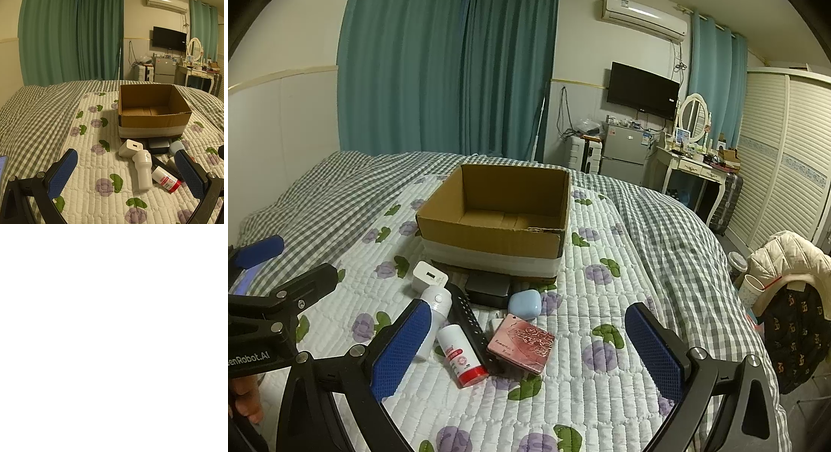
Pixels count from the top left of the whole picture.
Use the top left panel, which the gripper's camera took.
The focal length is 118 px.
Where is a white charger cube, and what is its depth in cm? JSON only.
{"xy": [129, 148], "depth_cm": 29.1}
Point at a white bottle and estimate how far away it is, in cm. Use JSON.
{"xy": [143, 172], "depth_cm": 25.2}
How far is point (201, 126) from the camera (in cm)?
39.6
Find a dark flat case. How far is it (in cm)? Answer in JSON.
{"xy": [158, 144], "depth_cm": 34.0}
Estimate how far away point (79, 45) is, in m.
1.92
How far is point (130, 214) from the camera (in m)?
0.18
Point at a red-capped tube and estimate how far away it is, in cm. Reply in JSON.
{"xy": [166, 180], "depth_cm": 24.0}
